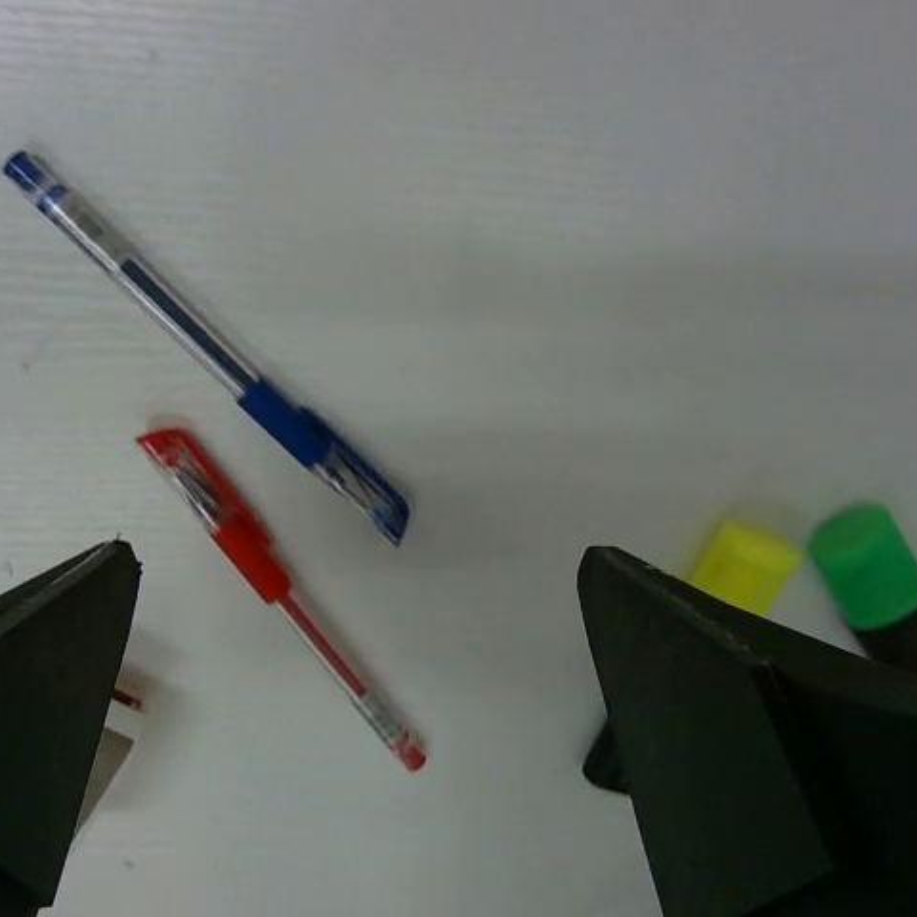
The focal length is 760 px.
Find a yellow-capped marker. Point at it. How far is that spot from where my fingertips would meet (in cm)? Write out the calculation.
Where the fingertips would meet: pixel (352, 560), depth: about 14.9 cm
Yellow-capped marker: pixel (747, 564), depth: about 22.4 cm
Forward = object depth - fingertip depth = 22.4 - 14.9 = 7.5 cm
Right of the fingertips: about 11.9 cm
Down from the fingertips: about 1.2 cm
Total distance = sqrt(forward^2 + right^2 + down^2) = sqrt(7.5^2 + 11.9^2 + 1.2^2) = 14.1 cm
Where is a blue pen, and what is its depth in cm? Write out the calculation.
Location: (293, 425)
Edge pixels: (7, 162), (404, 526)
Apparent size = sqrt((404 - 7)^2 + (526 - 162)^2) = 539 px
Physical size: about 14.5 cm
Depth = focal length * physical size / apparent size = 760 * 14.5 / 539 = 20.4 cm
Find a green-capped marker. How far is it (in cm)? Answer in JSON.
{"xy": [879, 583], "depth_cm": 22.7}
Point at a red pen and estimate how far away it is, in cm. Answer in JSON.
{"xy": [174, 449], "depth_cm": 21.7}
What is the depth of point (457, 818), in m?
0.277
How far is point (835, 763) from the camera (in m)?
0.068
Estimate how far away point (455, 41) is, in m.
0.184
